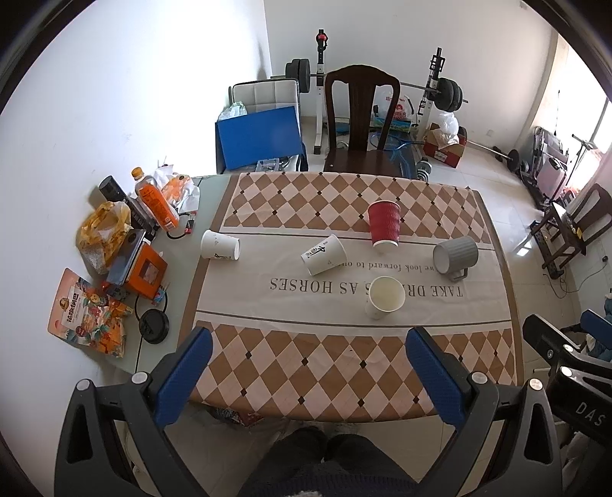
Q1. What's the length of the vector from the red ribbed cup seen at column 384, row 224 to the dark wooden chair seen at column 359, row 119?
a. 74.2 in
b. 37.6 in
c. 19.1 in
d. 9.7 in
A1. b

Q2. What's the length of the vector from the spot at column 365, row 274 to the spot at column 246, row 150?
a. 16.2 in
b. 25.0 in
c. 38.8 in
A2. c

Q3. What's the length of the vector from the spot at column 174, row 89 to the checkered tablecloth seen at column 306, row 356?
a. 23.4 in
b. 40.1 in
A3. b

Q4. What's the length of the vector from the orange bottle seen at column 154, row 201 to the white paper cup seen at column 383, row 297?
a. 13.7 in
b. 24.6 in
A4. b

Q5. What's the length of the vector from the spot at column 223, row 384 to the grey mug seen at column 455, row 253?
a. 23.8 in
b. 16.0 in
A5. a

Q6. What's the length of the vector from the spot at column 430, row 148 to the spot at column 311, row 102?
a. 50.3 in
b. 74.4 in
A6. a

